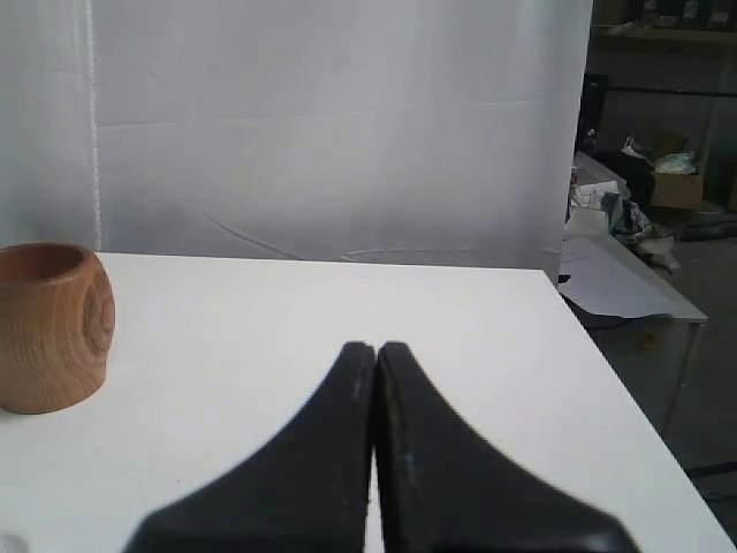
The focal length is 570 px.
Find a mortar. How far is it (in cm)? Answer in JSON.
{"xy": [52, 326], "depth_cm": 41.2}
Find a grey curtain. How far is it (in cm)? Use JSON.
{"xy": [335, 128], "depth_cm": 77.4}
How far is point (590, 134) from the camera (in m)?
3.484
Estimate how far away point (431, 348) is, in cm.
55.1
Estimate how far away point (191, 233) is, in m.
0.824
